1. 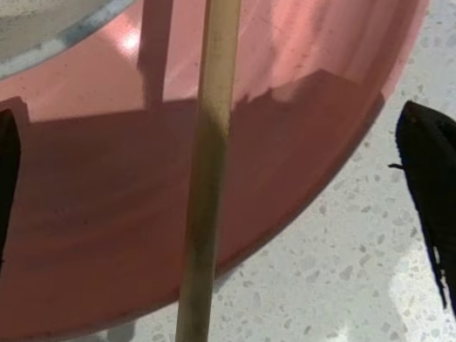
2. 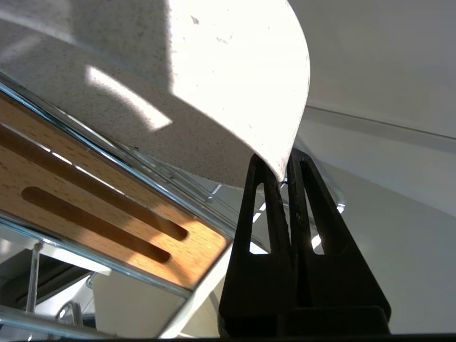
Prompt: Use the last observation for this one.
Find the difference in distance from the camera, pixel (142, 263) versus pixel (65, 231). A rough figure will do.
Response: 1 in

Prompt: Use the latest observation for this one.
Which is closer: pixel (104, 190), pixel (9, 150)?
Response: pixel (9, 150)

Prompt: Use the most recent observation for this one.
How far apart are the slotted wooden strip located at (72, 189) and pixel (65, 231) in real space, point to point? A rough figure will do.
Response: 1 in

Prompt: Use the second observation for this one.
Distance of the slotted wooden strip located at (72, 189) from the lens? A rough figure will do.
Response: 6 in

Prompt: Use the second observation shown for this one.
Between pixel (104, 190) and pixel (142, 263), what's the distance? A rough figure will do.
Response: 2 in

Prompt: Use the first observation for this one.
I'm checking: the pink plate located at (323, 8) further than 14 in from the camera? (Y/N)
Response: N

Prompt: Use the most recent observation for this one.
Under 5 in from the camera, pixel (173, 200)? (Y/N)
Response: N

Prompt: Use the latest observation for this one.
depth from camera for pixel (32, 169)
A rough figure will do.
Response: 6 in

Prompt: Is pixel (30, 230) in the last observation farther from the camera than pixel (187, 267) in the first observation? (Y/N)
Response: Y

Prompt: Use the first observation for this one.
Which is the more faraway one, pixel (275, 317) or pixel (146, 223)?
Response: pixel (275, 317)

